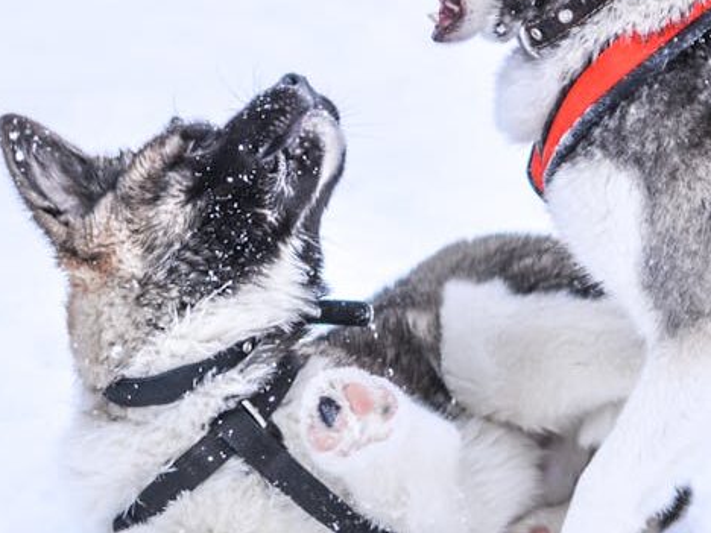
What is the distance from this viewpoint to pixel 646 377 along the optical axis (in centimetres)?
297

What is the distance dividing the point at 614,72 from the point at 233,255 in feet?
3.50

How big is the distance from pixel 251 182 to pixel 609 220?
0.98m

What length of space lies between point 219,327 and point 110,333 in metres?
0.28

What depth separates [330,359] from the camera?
3551mm

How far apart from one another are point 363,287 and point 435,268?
4.69 feet

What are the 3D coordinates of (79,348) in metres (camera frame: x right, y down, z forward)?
(-0.68, 0.20, 3.64)

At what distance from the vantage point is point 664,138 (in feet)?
9.71

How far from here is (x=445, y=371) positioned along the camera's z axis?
3.86 meters

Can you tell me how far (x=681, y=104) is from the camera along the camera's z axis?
2.97 m

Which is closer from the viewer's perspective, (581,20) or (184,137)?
(581,20)

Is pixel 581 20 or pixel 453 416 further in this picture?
pixel 453 416

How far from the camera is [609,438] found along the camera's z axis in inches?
117

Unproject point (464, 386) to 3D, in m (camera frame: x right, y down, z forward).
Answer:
(0.29, 0.32, 3.82)

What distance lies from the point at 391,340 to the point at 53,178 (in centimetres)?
96

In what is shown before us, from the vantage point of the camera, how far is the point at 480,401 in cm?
379

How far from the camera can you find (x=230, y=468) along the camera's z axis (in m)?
3.32

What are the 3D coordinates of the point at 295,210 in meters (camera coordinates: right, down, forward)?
(-0.15, -0.14, 3.57)

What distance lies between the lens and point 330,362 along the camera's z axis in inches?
139

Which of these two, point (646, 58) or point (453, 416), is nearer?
point (646, 58)

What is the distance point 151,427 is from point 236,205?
57cm
